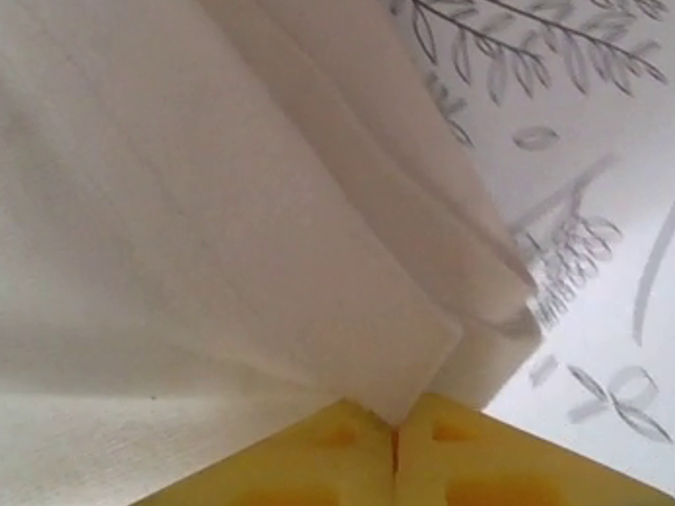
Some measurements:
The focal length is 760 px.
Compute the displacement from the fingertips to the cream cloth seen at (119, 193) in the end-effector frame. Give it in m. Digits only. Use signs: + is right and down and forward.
-0.035, -0.024, +0.018
